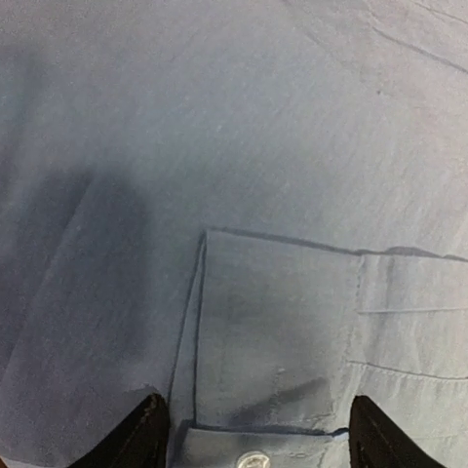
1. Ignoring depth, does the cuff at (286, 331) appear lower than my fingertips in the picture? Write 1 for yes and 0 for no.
0.
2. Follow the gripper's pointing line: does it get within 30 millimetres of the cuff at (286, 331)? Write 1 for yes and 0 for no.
1
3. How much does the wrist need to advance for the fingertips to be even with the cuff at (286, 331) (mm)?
Roughly 20 millimetres ahead of the tips.
